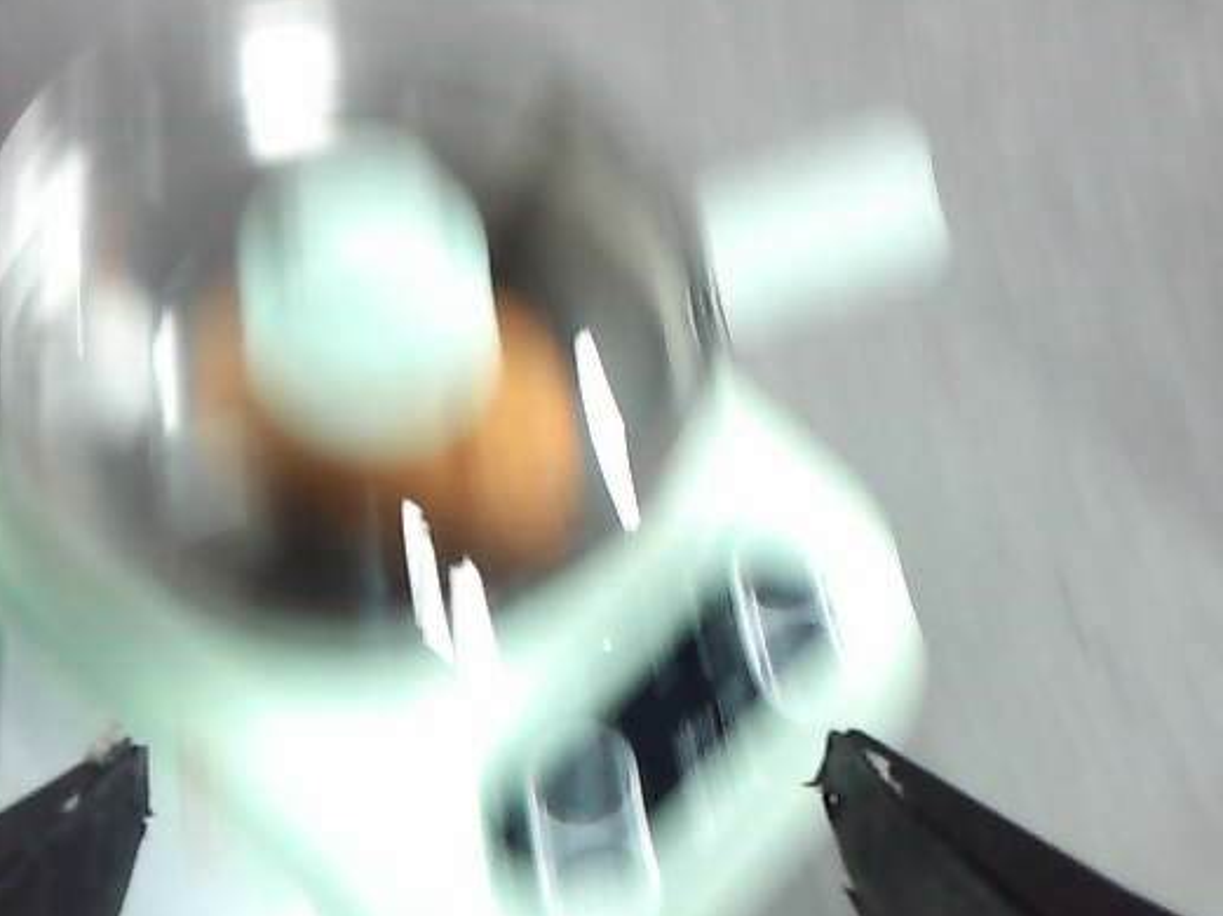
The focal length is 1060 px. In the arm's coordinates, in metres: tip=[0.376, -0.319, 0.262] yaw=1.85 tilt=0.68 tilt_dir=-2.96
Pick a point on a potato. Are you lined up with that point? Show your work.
Potato: pixel (508, 452)
Where the gripper would land, going straight down: (444, 824)
Offset right in the image ≈ 0.010 m
Offset up in the image ≈ 0.076 m
Image right, in the arm's axes = (cos(yaw), sin(yaw)) = (cos(1.85), sin(1.85)) = (-0.276, 0.961)
Image up, in the arm's axes = (-sin(yaw), cos(yaw)) = (-0.961, -0.276)
Move = offset right × image right + offset up × image up = 0.010 × (-0.276, 0.961) + 0.076 × (-0.961, -0.276) = (-0.076, -0.011) m
Goal = tip + move = (0.376, -0.319) + (-0.076, -0.011) = (0.300, -0.330) m
Distance to move = √((-0.076)² + (-0.011)²) = 0.077 m
Lined up (within 0.02 m)? 0.077 ≥ 0.02, so no
